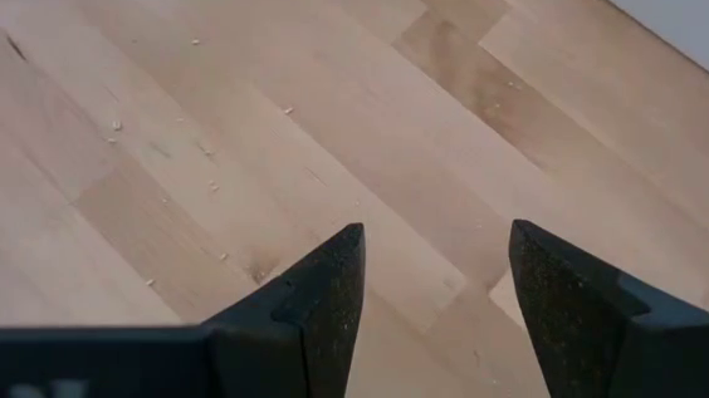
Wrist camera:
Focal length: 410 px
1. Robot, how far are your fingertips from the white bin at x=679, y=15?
0.296 meters
